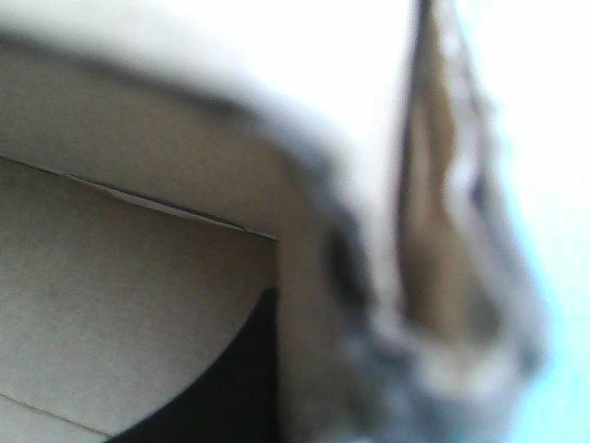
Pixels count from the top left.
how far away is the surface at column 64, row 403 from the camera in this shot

From the lens, the surface at column 64, row 403 is about 7.3 in away.

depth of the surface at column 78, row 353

As far as I can tell, the surface at column 78, row 353 is 7.7 in from the camera.

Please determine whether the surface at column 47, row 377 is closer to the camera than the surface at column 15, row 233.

Yes

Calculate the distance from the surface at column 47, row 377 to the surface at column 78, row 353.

Measured in 3D, the distance from the surface at column 47, row 377 to the surface at column 78, row 353 is 0.6 in.

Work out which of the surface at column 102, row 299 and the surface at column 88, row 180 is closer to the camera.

Between the surface at column 102, row 299 and the surface at column 88, row 180, the one more in the foreground is the surface at column 102, row 299.

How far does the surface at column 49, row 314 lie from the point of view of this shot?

The distance from the camera to the surface at column 49, row 314 is 8.0 in.

